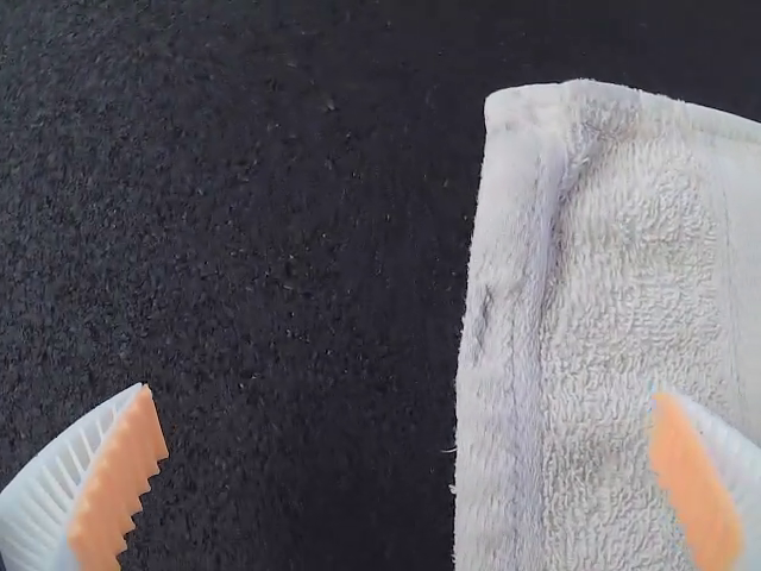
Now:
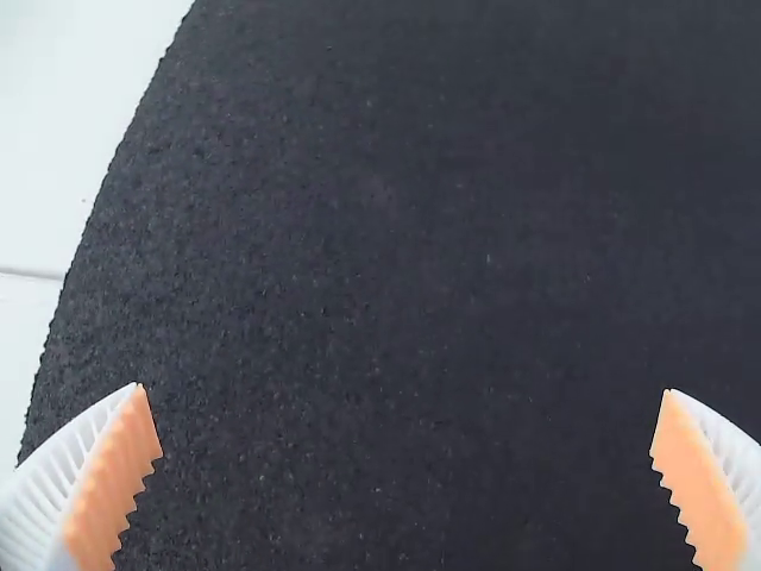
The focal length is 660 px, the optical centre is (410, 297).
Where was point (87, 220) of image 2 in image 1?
out of view
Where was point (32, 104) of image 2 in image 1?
out of view
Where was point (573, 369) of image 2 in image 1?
out of view
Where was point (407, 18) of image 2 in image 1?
[162, 28]
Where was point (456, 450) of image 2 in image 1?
out of view
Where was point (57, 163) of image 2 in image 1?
out of view
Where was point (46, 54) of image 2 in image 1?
out of view
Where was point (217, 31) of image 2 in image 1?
out of view
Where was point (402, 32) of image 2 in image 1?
[150, 63]
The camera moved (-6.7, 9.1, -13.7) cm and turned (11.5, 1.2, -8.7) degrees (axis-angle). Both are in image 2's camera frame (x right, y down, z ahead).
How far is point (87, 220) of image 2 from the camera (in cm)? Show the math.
Same point in image 1: out of view, so can't triangulate
Depth ≈ 24.7 cm
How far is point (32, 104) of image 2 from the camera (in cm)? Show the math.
Same point in image 1: out of view, so can't triangulate
Depth ≈ 29.2 cm
